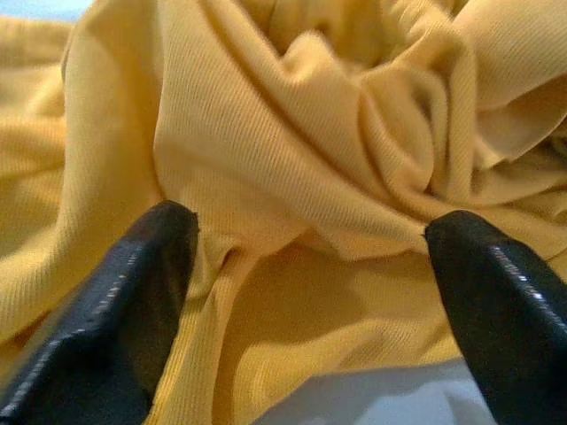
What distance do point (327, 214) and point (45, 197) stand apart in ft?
0.312

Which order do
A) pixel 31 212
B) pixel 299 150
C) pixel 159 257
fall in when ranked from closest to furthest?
pixel 159 257 < pixel 299 150 < pixel 31 212

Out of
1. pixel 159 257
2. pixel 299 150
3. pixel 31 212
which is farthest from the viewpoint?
pixel 31 212

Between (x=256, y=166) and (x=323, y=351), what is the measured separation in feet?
0.207

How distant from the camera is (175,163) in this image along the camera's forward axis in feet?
0.367

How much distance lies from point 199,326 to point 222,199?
0.038 meters

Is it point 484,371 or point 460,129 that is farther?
point 460,129

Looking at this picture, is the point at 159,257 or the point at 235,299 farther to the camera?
the point at 235,299

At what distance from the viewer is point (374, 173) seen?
107mm

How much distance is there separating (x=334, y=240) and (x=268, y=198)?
0.023 metres

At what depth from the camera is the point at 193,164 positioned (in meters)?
0.111

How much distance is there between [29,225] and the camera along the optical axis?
118 mm

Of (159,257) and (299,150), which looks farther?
(299,150)

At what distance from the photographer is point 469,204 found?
0.388 ft

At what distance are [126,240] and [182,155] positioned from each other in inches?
1.69

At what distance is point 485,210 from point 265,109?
83mm

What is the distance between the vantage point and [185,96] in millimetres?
100

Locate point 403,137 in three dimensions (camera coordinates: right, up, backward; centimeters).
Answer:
(3.6, 2.2, -10.6)

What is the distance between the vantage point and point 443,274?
0.295 ft

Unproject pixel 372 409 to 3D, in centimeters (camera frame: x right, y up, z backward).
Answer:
(2.8, -6.3, -11.3)

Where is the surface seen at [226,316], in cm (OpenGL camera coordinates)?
(-1.7, -3.3, -11.1)

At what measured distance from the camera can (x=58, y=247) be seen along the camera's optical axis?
107mm

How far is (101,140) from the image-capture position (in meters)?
0.114
